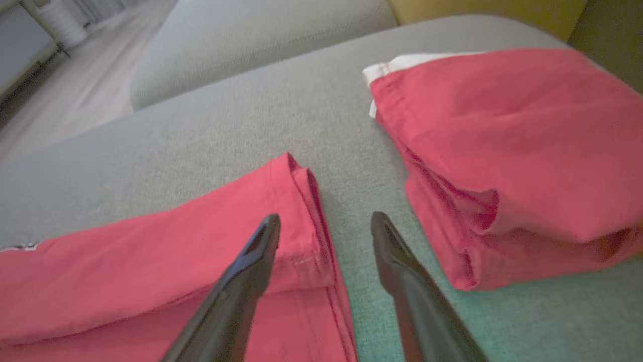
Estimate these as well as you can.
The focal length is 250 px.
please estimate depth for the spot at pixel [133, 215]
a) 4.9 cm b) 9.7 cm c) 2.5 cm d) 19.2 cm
d
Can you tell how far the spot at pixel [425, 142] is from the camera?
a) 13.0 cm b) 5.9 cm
a
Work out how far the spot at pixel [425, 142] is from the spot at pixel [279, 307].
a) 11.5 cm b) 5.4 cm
a
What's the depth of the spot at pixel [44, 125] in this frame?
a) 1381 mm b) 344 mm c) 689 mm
a
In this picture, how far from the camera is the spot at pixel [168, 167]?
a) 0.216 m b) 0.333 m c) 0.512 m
a
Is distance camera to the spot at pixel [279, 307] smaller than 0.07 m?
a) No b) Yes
a
